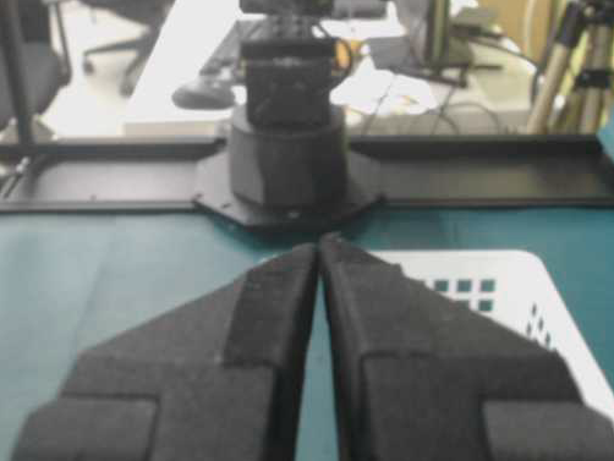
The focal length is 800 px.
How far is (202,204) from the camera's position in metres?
0.737

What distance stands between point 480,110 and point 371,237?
44.9 cm

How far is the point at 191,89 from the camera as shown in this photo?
3.545 ft

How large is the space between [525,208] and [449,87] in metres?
0.424

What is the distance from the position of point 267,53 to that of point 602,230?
0.350 meters

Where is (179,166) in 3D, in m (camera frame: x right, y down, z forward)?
(-0.137, -0.068, 0.848)

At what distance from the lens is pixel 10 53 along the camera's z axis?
0.821 meters

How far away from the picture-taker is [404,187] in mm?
807

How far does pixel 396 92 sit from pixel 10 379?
0.736 metres

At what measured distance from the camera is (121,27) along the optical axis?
3.223m

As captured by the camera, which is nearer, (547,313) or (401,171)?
(547,313)

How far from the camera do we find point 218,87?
1091 millimetres

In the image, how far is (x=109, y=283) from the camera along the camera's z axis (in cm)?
65.7

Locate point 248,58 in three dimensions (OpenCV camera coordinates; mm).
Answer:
(-52, -154, 710)

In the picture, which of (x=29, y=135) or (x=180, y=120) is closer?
(x=29, y=135)

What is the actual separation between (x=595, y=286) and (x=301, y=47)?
0.321 m

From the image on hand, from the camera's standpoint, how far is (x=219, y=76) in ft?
3.724

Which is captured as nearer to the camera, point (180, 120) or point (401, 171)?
point (401, 171)

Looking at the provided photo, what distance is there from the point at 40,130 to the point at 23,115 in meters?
0.047

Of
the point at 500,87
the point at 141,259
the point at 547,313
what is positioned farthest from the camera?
the point at 500,87

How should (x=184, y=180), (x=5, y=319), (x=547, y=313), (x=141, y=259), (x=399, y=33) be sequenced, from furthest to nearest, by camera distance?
(x=399, y=33) → (x=184, y=180) → (x=141, y=259) → (x=5, y=319) → (x=547, y=313)

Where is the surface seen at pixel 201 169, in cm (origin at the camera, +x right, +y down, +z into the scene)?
(-10.6, -6.1, 79.2)

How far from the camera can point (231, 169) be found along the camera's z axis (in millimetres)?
748
